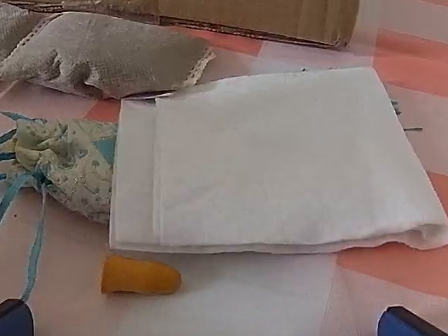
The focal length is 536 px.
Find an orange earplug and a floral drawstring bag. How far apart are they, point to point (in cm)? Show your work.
Orange earplug: at (141, 276), depth ≈ 15.5 cm
Floral drawstring bag: at (74, 160), depth ≈ 17.2 cm
Difference in the image plane ≈ 4.2 cm
Depth difference = 17.2 − 15.5 = 1.7 cm
Distance = √(difference in the image plane² + depth difference²) = √(4.2² + 1.7²) = 4.5 cm
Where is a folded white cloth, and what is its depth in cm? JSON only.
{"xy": [276, 160], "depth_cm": 17.9}
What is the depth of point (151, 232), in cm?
15.9
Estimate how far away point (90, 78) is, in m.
0.218
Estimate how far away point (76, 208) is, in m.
0.168
